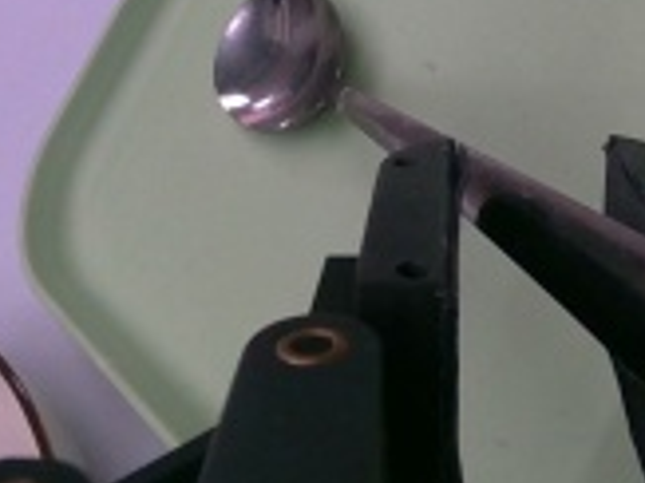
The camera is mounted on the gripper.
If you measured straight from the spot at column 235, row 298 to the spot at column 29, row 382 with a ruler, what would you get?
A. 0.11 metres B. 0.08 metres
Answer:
B
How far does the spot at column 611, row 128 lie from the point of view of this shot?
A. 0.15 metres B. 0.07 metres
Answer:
A
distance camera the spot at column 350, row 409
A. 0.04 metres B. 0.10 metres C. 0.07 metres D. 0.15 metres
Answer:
C
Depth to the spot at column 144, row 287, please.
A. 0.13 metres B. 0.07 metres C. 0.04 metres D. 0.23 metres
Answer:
D
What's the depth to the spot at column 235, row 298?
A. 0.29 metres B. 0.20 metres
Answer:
B
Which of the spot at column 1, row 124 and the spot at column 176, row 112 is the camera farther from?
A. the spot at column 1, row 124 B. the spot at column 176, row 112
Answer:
A
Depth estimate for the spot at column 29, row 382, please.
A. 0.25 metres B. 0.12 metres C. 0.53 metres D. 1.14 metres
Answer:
A
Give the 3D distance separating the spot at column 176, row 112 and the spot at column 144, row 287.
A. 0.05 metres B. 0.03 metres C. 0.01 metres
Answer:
A
